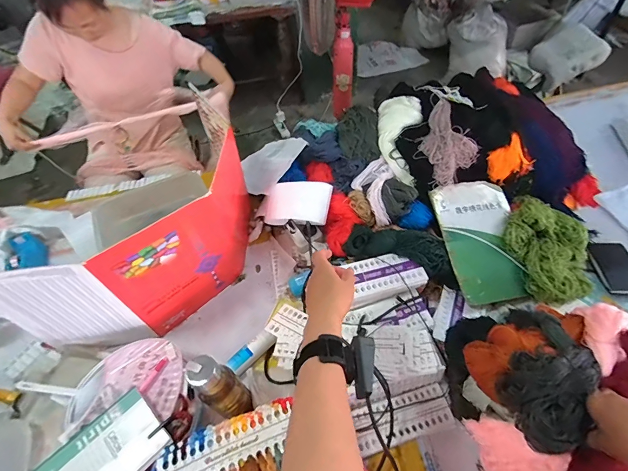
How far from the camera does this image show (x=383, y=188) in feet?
2.822

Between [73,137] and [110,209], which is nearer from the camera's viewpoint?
[110,209]

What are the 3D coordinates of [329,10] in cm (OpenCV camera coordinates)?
(5.6, -80.2, 119.7)

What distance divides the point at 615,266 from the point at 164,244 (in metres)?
1.074

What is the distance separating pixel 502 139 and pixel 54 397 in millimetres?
1194

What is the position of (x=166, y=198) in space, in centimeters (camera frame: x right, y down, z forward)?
(-41.6, -10.6, 99.9)

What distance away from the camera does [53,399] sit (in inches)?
27.91

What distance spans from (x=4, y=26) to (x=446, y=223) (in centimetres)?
191.9

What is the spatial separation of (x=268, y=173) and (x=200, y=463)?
2.321 feet

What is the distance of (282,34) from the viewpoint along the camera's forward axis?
7.451 feet

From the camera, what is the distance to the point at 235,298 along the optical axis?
0.888m

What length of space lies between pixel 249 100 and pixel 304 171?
1459 millimetres

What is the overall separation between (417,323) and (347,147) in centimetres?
51.3

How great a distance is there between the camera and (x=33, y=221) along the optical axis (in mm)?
1001

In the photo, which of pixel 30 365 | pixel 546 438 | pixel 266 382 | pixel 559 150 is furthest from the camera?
pixel 559 150

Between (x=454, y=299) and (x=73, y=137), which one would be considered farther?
(x=73, y=137)

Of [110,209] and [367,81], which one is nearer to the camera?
[110,209]

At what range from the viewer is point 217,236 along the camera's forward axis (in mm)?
774

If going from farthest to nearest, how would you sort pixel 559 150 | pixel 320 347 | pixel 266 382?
pixel 559 150 > pixel 266 382 > pixel 320 347

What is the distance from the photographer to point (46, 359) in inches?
32.30

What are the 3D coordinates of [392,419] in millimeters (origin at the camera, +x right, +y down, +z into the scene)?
(149, 346, 645)

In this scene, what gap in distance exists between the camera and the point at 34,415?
2.350 feet

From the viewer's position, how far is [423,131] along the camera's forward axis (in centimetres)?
92.2
